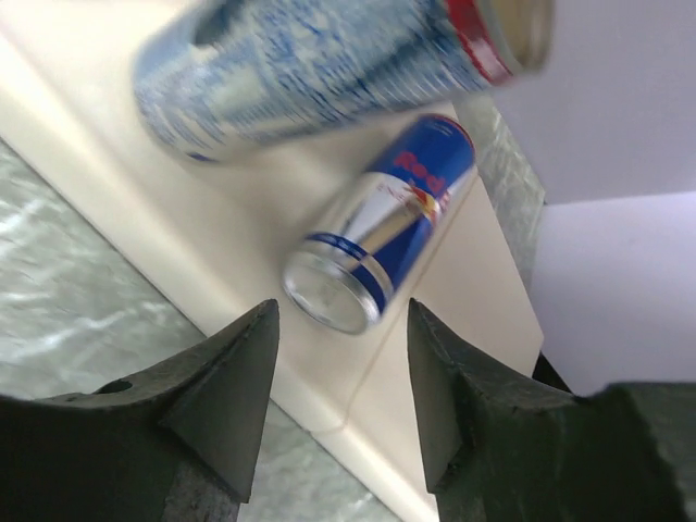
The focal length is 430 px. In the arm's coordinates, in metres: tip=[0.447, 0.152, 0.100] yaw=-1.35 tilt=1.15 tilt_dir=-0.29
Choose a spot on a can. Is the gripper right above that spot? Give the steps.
Can: at (344, 272)
Where the gripper would land: (239, 304)
Offset right in the picture ≈ 0.026 m
Offset up in the picture ≈ 0.015 m
Picture right, in the arm's axes = (cos(yaw), sin(yaw)) = (cos(-1.35), sin(-1.35)) = (0.219, -0.976)
Picture up, in the arm's axes = (-sin(yaw), cos(yaw)) = (0.976, 0.219)
Move = offset right × picture right + offset up × picture up = 0.026 × (0.219, -0.976) + 0.015 × (0.976, 0.219) = (0.020, -0.022) m
Goal = tip + move = (0.447, 0.152) + (0.020, -0.022) = (0.467, 0.130) m
Length of the move = √(0.020² + (-0.022)²) = 0.030 m
Lined up (within 0.02 m)? 0.030 ≥ 0.02, so no
